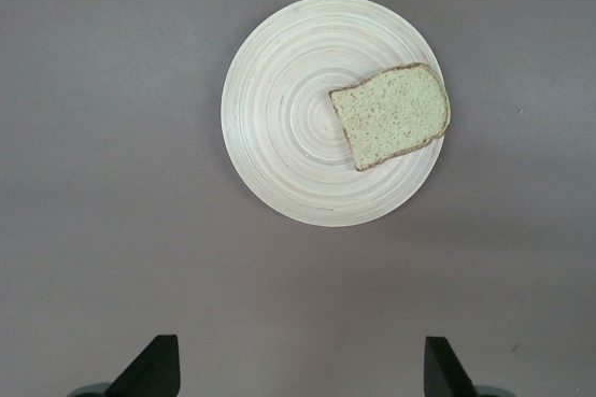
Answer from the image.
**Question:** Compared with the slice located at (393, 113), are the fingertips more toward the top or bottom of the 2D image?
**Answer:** The fingertips are nearer the bottom of the 2D image than the slice located at (393, 113).

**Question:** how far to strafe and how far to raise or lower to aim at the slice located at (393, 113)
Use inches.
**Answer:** About 3.7 inches right and 5.8 inches up.

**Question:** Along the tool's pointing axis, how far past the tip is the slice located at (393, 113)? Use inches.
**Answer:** 15.8 inches forward.

